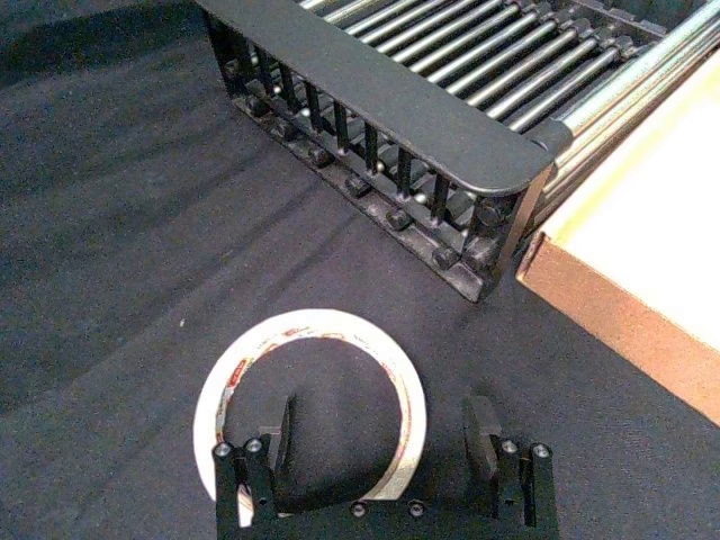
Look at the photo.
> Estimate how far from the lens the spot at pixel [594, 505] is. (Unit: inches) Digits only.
6
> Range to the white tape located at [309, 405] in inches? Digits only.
7
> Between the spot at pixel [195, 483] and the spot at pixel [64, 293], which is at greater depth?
spot at pixel [64, 293]
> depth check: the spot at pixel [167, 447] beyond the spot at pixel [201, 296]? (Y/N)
N
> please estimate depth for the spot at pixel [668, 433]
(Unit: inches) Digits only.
7
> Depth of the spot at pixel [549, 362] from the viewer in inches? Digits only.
8
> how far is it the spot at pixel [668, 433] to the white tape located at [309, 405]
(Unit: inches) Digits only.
6
